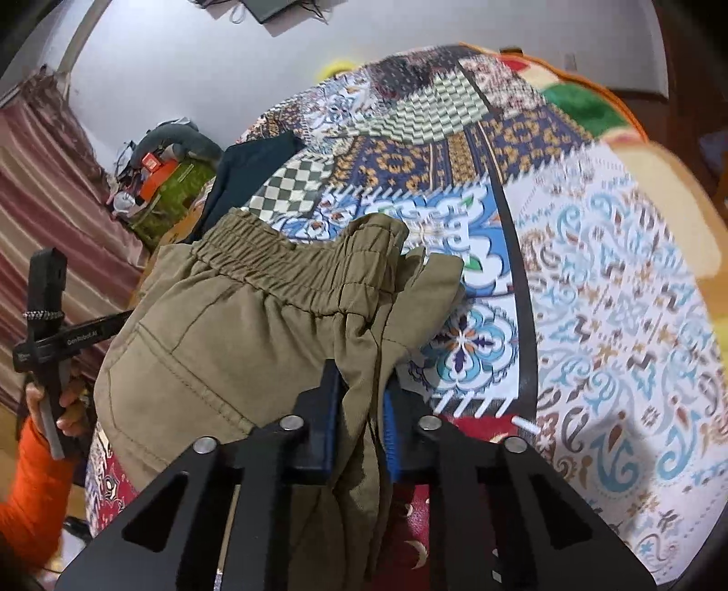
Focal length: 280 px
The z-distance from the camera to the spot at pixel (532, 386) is 0.107 metres.
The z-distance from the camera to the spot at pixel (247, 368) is 0.131 metres.
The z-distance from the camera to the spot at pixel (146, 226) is 1.394 metres.
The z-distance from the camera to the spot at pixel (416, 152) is 0.308 metres.
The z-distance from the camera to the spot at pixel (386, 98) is 0.451 metres.
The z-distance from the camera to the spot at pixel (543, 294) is 0.130 metres.
